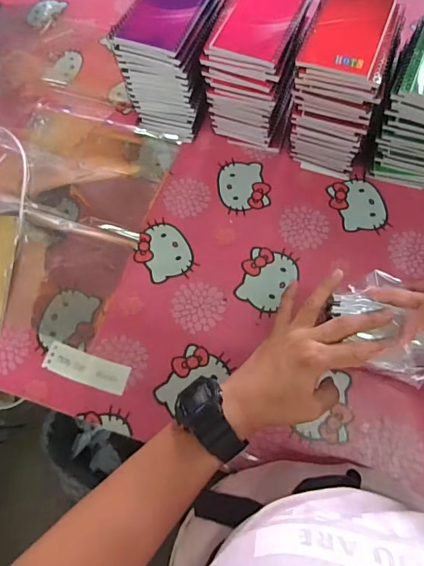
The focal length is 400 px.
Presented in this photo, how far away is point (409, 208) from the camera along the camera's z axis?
52.7 centimetres

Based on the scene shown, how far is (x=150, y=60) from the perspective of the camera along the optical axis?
45.7 cm

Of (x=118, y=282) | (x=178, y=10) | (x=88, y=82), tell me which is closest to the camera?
(x=178, y=10)

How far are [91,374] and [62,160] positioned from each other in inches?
12.46

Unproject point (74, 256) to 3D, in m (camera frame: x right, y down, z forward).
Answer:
(-0.185, -0.044, 0.563)

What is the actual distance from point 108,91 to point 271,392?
0.552 metres

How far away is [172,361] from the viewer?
1.683ft

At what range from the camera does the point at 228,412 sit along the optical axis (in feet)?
1.171

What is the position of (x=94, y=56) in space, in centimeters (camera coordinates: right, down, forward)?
(-21.0, -40.9, 67.1)

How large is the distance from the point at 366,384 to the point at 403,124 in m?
0.305

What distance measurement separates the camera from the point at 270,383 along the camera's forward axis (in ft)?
1.157

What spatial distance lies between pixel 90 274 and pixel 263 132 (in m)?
0.309

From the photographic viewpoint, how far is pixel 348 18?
16.08 inches

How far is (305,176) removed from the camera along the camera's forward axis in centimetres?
56.1

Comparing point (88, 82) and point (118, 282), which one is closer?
point (118, 282)

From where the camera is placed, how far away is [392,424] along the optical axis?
0.466 meters

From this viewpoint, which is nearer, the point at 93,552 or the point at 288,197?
the point at 93,552

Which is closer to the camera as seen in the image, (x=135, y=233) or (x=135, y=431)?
(x=135, y=431)

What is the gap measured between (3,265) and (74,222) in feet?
0.340

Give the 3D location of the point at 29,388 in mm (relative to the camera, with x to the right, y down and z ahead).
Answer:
(-215, 116, 527)

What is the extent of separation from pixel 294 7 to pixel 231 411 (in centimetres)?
44.3

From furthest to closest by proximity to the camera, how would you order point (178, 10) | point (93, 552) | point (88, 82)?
point (88, 82) > point (178, 10) > point (93, 552)

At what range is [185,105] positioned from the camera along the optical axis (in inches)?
20.50
